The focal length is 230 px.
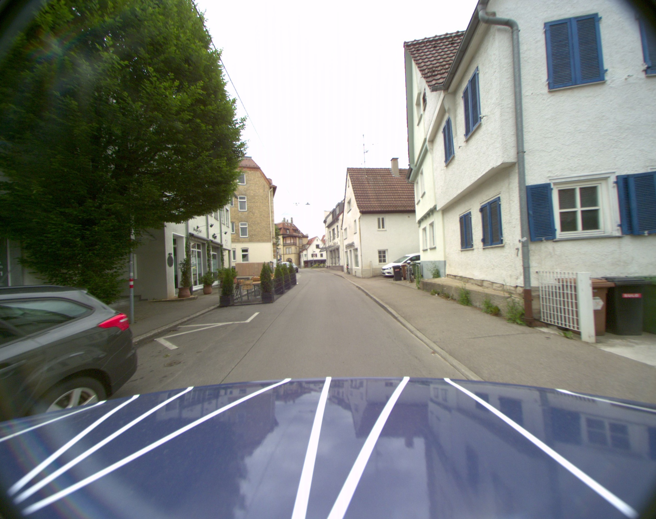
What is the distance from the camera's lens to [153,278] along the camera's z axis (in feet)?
30.6

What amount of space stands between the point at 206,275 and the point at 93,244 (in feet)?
21.1

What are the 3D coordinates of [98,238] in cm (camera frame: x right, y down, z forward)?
(-501, -51, 501)

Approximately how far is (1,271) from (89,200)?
2233 millimetres

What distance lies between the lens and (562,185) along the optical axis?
13.8ft

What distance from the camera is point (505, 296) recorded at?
16.4 feet

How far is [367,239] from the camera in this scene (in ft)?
57.6

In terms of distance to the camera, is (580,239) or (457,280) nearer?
(580,239)

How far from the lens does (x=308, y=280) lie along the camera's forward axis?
1930cm

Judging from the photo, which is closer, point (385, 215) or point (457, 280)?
point (457, 280)

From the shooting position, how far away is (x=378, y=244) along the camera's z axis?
17657 mm

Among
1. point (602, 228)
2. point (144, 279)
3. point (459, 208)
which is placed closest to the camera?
point (602, 228)

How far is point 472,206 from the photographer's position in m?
6.44

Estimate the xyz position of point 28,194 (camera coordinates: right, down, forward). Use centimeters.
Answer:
(-582, -131, 447)

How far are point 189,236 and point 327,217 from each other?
2926 cm

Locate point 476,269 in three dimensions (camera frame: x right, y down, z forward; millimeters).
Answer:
(4100, 198, 6426)

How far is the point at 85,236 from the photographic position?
5.30 meters

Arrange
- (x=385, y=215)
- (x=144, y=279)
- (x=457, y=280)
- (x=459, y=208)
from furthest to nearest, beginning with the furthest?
(x=385, y=215)
(x=144, y=279)
(x=457, y=280)
(x=459, y=208)

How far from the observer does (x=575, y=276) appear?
4156 millimetres

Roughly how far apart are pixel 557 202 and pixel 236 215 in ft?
98.5

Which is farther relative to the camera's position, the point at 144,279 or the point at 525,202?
the point at 144,279

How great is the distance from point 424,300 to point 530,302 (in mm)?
3648

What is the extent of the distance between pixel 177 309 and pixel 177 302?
45.5 inches
